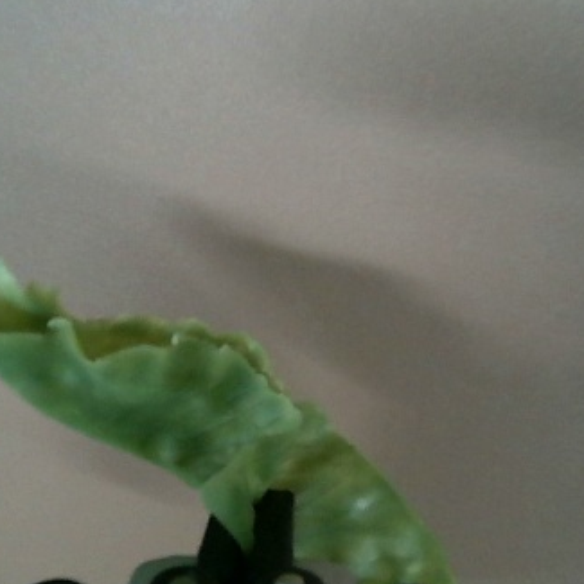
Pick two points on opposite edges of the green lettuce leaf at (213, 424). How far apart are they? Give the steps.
Real span ≈ 3.3 cm
Edges: (179, 477), (263, 351)
Span in pixels = √((263 − 179)² + (477 − 351)²) = 151 px
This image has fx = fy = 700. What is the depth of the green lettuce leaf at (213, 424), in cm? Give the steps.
Depth = focal length × real span / span in pixels = 700 × 3.3 / 151 = 15.3 cm
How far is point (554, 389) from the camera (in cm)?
22.4
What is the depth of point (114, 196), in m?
0.219
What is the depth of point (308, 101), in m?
0.198
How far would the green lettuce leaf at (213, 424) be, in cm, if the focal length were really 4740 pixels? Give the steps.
Depth = focal length × real span / span in pixels = 4740 × 3.3 / 151 = 103.6 cm
